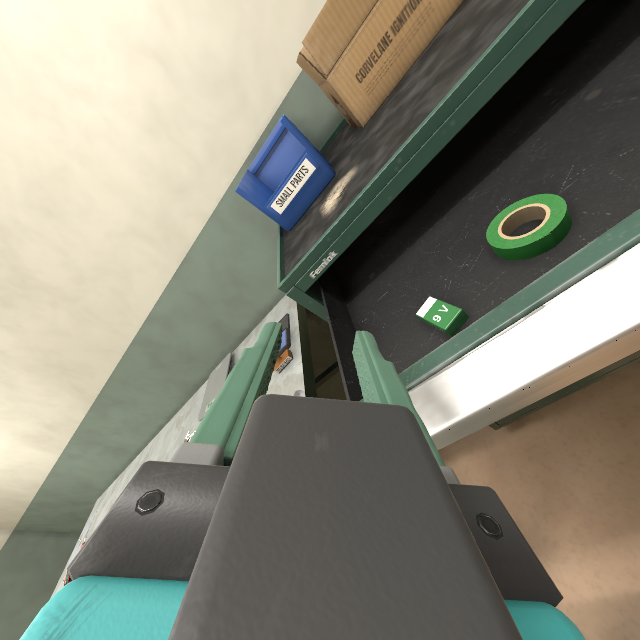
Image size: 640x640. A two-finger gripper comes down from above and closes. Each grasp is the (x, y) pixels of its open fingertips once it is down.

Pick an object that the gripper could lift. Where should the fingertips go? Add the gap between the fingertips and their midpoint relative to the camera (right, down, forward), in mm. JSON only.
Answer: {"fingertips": [[481, 253], [585, 204]], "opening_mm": 84, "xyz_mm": [205, -87, 250]}

